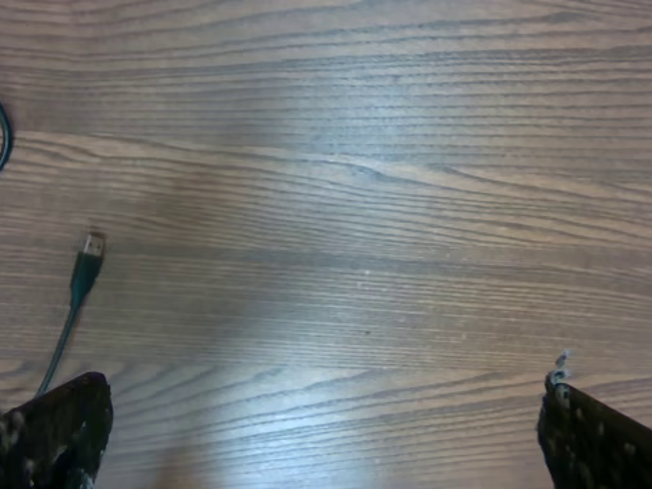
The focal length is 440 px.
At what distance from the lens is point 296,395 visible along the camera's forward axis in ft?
1.141

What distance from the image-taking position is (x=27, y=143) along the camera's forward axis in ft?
0.964

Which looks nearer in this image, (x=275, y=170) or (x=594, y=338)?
(x=275, y=170)

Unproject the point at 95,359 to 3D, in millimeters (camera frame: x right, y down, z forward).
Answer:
(-169, 84, 324)

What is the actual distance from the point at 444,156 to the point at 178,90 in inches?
7.65

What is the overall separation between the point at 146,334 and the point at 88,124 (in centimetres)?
15.2

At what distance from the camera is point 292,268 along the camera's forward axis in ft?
1.080

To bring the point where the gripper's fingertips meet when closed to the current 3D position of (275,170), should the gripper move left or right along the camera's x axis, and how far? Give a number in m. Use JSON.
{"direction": "left", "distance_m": 0.037}

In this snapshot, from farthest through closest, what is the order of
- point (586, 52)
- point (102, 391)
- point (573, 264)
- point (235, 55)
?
point (573, 264) → point (586, 52) → point (235, 55) → point (102, 391)

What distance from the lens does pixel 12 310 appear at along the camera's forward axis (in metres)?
0.311

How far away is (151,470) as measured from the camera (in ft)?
1.131

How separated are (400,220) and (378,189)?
0.029 meters

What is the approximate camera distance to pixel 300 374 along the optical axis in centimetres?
34.5

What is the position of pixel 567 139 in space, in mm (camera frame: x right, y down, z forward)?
(186, -81, 337)

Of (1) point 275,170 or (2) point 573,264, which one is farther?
(2) point 573,264

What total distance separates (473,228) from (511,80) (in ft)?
0.370

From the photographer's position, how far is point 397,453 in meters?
0.368

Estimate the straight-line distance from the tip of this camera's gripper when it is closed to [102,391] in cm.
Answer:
4.8

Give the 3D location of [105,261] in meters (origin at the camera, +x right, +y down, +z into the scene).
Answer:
(-0.156, 0.012, 0.313)

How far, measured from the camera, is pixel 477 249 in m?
0.344

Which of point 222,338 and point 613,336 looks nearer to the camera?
point 222,338

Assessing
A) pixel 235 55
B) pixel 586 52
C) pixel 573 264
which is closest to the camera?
pixel 235 55

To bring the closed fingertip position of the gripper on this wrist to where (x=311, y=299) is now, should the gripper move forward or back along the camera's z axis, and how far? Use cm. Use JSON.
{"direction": "forward", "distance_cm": 24.0}

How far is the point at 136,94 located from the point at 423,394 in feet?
1.022

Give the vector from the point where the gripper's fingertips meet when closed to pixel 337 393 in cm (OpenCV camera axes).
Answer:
(0.9, 8.5, 25.6)

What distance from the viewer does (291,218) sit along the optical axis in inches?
12.70

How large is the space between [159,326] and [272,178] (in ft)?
0.449
